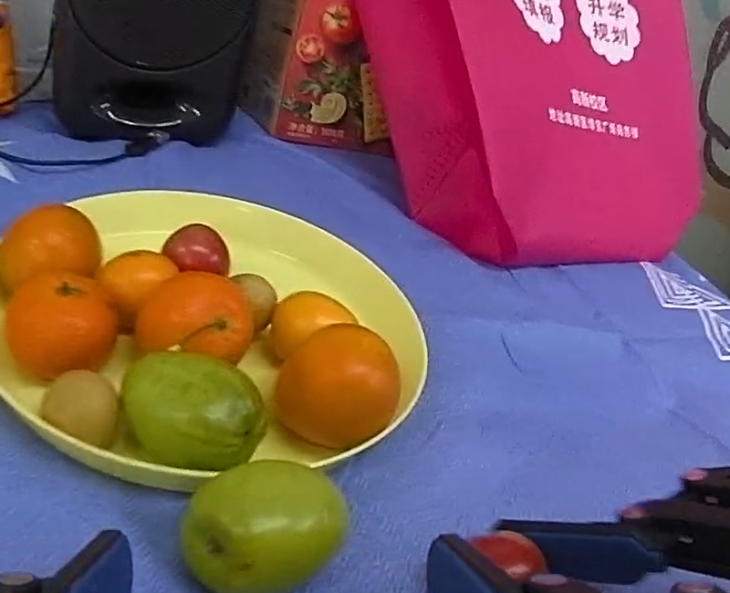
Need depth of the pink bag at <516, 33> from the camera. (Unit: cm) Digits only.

41.2

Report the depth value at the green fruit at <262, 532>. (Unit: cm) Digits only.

15.9

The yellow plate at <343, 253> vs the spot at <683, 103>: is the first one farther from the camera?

Nope

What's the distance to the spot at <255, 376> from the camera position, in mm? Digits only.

252

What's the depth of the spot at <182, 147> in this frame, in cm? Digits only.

41.2

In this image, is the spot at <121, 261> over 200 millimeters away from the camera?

Yep

